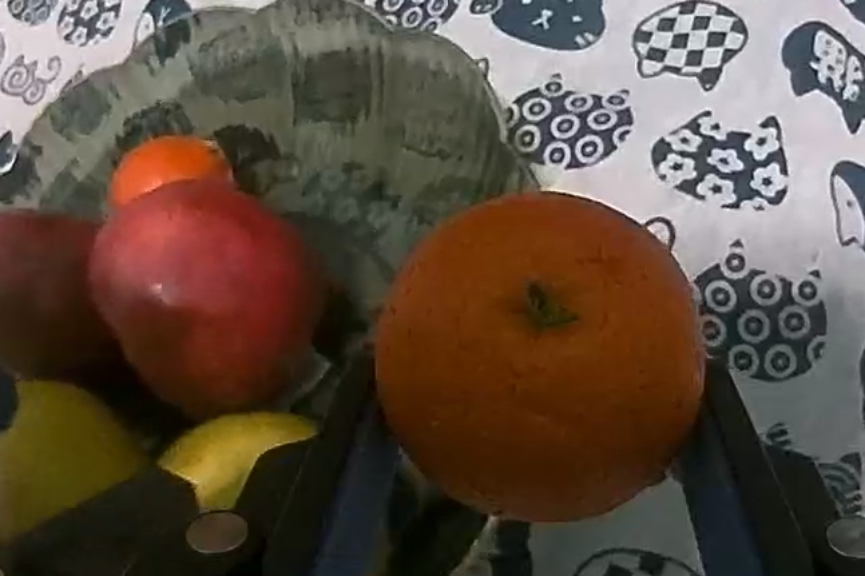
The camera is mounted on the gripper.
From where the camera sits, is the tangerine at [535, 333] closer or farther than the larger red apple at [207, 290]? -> closer
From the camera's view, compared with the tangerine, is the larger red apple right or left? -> left
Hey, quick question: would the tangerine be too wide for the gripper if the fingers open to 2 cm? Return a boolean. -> true
